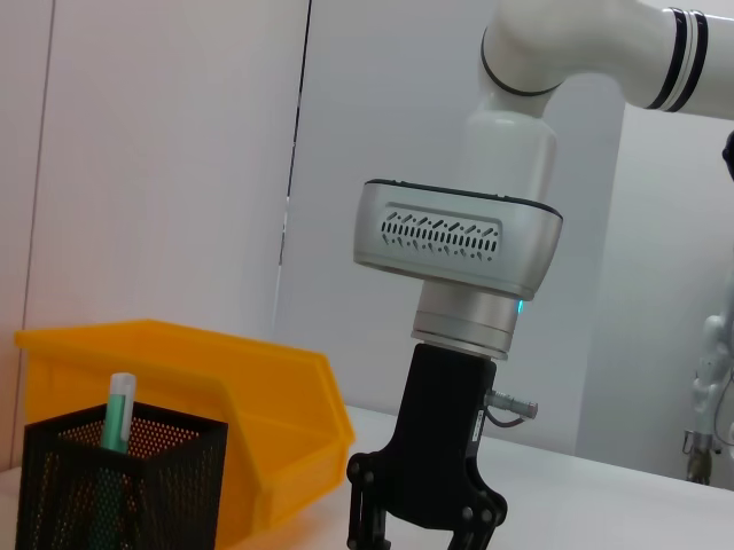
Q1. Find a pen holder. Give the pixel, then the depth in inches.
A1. 120,488, 12.5 inches

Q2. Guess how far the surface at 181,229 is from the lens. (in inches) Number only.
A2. 28.7

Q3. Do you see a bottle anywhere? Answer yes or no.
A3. no

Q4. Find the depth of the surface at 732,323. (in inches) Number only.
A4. 83.2

